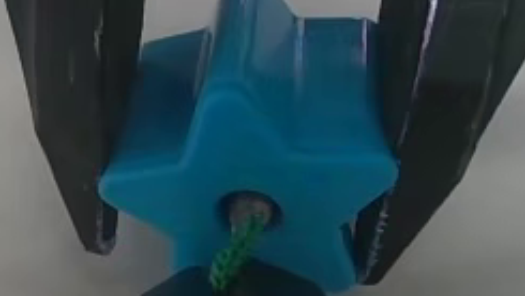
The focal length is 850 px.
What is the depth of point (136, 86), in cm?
9.5
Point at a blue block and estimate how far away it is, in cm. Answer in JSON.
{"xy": [256, 101], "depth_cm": 8.1}
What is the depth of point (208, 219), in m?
0.09
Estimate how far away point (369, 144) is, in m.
0.08
